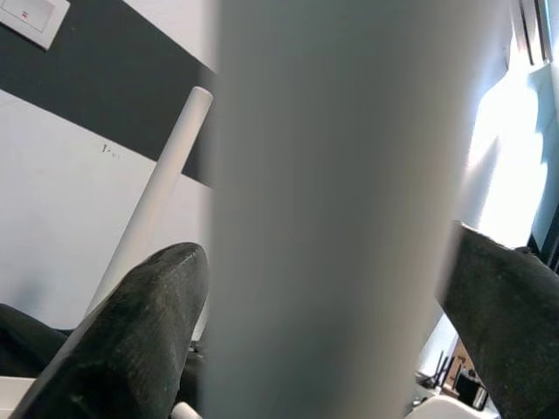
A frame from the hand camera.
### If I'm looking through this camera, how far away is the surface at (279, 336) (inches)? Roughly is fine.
3

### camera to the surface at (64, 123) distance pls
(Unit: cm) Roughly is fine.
48

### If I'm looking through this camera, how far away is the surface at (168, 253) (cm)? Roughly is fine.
9

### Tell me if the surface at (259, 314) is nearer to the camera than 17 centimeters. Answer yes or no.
Yes

